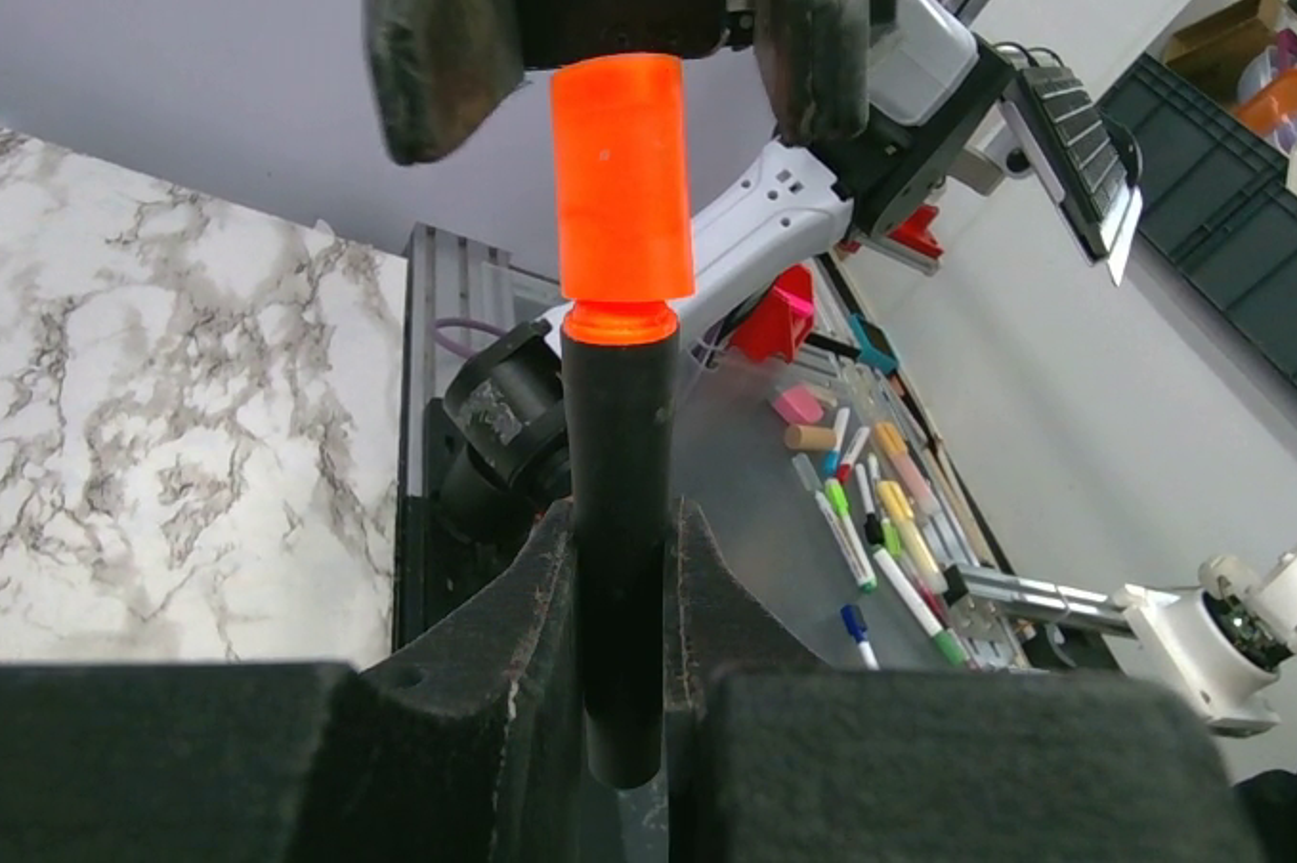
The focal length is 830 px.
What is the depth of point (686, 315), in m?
0.462
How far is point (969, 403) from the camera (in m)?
2.791
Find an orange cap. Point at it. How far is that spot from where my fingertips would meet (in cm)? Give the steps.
Where the fingertips would meet: at (628, 519), depth ≈ 14.9 cm
Orange cap: at (617, 90), depth ≈ 9.9 cm
Forward = object depth - fingertip depth = 9.9 - 14.9 = -5.0 cm
Right of the fingertips ≈ 0.1 cm
Down from the fingertips ≈ -5.8 cm
Total distance = √(forward² + right² + down²) = √((-5.0)² + 0.1² + (-5.8)²) = 7.7 cm
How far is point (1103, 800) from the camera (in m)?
0.031
